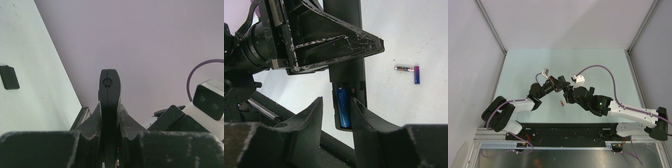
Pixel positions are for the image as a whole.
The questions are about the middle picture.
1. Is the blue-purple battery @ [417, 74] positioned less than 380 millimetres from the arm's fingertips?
yes
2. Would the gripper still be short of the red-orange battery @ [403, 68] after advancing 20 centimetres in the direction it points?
no
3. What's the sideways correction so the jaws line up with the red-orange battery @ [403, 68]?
161 millimetres right, approximately.
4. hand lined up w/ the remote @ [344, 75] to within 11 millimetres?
no
